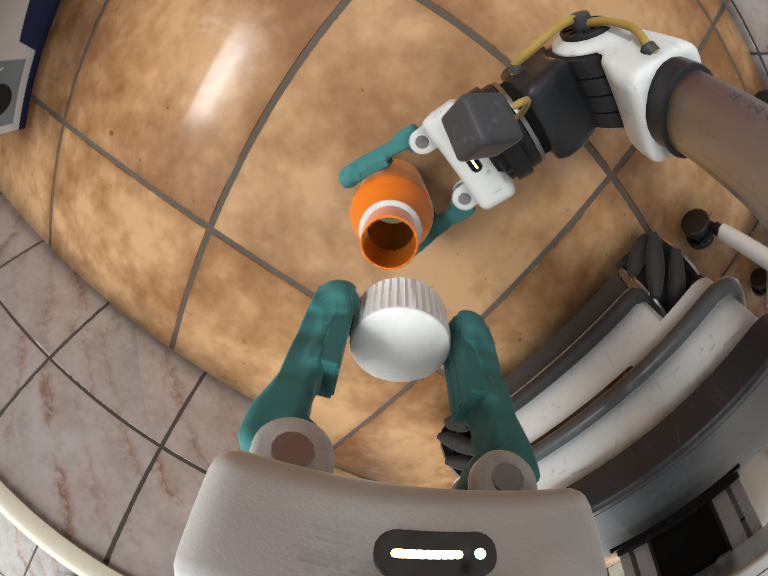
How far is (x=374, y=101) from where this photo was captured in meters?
0.26

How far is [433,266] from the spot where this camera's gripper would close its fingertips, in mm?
224

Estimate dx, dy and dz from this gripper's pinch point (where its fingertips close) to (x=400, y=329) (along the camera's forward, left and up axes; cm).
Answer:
(-1.8, 0.1, -0.1)

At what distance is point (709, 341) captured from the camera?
0.15m

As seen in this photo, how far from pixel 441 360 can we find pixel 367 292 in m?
0.04

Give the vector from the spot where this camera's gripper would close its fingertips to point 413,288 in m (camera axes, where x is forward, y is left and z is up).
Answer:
(-0.012, -0.004, 0.013)

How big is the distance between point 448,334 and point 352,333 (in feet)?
0.11

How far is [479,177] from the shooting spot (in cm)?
18.7

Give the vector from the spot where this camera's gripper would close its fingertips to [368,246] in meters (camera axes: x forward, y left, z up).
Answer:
(0.054, 0.015, 0.036)

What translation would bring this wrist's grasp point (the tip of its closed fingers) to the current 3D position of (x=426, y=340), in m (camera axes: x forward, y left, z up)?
(-0.016, -0.008, -0.005)

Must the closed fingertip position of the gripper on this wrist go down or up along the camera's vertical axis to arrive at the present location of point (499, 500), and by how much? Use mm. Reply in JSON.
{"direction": "down", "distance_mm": 23}

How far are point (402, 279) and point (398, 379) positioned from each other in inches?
1.50

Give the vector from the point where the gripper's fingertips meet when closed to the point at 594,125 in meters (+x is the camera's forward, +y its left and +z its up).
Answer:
(0.034, -0.131, 0.119)

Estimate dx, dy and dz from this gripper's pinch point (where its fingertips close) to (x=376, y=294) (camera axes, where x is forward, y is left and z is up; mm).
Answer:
(-10, 9, 11)

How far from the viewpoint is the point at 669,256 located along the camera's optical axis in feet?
0.81

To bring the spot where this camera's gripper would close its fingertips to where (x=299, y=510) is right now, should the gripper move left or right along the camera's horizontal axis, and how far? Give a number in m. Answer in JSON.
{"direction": "left", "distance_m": 0.019}

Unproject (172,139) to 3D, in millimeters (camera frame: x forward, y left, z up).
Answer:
(272, 237, 166)

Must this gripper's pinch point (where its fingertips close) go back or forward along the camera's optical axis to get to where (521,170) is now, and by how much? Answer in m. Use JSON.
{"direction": "forward", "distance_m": 0.052}

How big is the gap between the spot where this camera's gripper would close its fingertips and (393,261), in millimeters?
59

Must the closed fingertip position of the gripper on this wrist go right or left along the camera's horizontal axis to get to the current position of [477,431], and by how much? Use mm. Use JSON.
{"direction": "right", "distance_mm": 21}
